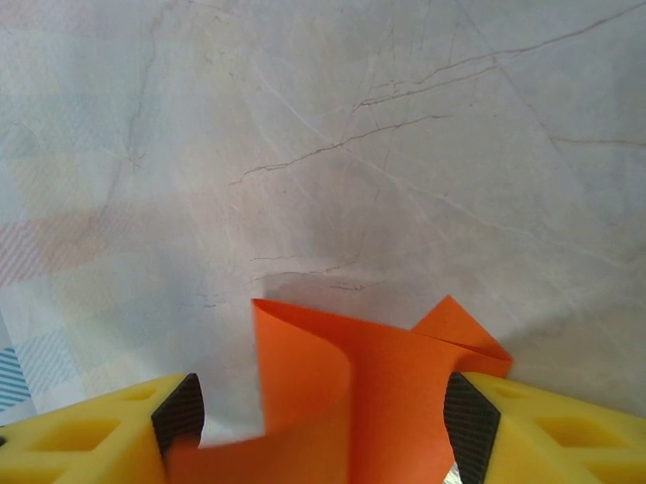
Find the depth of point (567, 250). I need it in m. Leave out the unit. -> 0.070
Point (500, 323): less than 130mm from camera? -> Yes.
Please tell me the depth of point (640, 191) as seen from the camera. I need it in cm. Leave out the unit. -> 6.1
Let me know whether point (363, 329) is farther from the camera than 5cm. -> Yes.
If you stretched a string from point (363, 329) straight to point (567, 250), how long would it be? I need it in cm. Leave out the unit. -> 5.1
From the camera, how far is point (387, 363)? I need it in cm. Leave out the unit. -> 9.9
